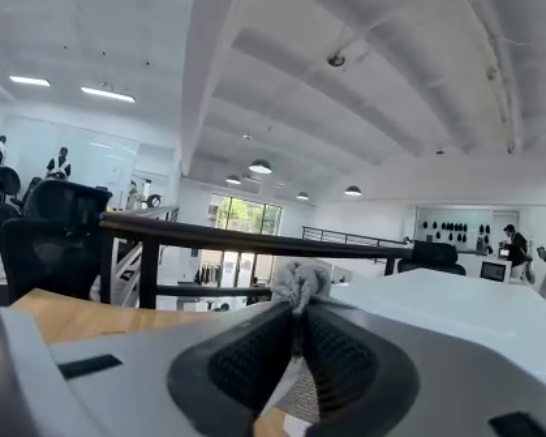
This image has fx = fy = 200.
The cloth seen at [301, 279] is how far from the camera? 0.4ft.
Tell me if pixel [151, 84] is farther away than pixel [327, 135]. (yes/no) No.
Tell me how far into the scene pixel [270, 187] sits, measured from the camera. 21.5ft.
checking depth order, pixel [364, 141] or pixel [155, 278] nearer the camera? Pixel [155, 278].
Please tell me the depth of pixel [417, 197] as seen from the camera. 14.6ft.
